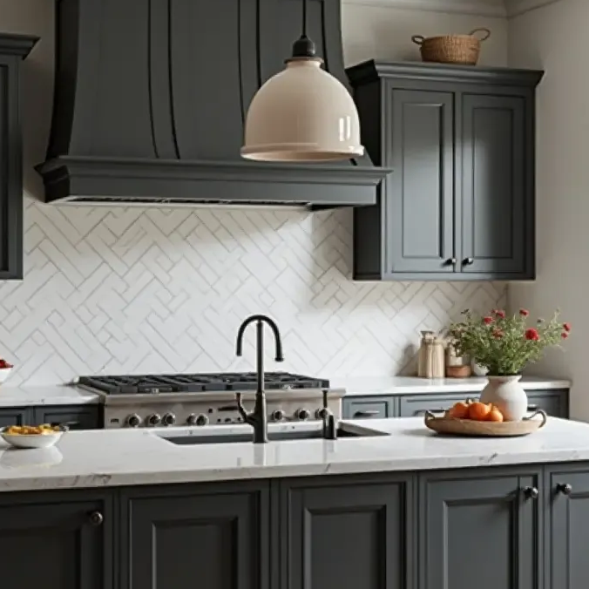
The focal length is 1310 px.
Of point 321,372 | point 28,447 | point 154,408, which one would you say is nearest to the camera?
point 28,447

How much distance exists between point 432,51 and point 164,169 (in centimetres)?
167

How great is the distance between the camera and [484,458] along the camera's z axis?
12.5 feet

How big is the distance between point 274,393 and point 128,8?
71.6 inches

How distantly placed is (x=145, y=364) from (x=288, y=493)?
9.13 ft

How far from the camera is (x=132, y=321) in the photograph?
20.8 ft

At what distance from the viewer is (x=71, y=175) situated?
5587mm

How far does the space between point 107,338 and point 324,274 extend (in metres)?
1.18

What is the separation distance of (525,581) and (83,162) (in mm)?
2707

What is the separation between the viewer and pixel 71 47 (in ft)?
19.2

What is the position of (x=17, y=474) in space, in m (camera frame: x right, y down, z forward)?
(-0.72, 0.47, 3.39)

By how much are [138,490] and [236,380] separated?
2521mm

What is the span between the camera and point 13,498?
11.1 feet

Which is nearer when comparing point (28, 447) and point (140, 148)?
point (28, 447)

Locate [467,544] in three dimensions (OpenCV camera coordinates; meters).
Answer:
(0.51, 0.75, 3.87)

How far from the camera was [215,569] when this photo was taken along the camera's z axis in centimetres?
362

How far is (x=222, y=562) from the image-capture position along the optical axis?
3625 mm

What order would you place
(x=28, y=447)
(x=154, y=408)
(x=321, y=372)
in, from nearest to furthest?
(x=28, y=447), (x=154, y=408), (x=321, y=372)

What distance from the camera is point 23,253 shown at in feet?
19.5

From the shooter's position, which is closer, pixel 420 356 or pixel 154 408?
pixel 154 408

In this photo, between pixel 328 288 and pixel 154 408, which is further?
pixel 328 288

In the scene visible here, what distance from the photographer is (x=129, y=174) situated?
5.68m

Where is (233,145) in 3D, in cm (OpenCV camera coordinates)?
(-28, -68, 598)
